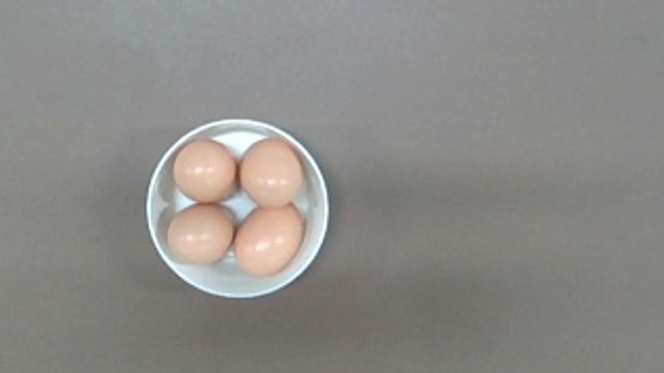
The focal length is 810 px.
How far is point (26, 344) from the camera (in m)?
0.59
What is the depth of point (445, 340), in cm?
59.3
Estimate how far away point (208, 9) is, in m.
0.56
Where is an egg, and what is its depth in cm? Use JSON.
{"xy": [269, 237], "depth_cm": 53.0}
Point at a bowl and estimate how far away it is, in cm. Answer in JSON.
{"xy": [223, 279], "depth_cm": 54.4}
